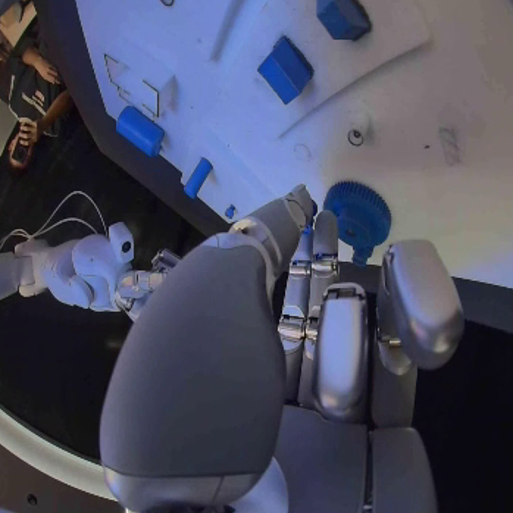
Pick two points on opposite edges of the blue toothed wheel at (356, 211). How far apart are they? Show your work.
Real size ≈ 5.3 cm
Opposite edges: (339, 183), (377, 244)
Apparent size = sqrt((377 - 339)^2 + (244 - 183)^2) = 72 px
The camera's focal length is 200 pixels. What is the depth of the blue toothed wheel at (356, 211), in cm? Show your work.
Distance = focal length * real size / apparent size = 200 * 5.3 / 72 = 14.7 cm
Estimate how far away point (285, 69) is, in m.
0.071
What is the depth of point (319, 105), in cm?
9.3
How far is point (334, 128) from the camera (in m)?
0.109
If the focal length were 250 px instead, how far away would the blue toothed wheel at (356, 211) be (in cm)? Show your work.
Distance = focal length * real size / apparent size = 250 * 5.3 / 72 = 18.4 cm
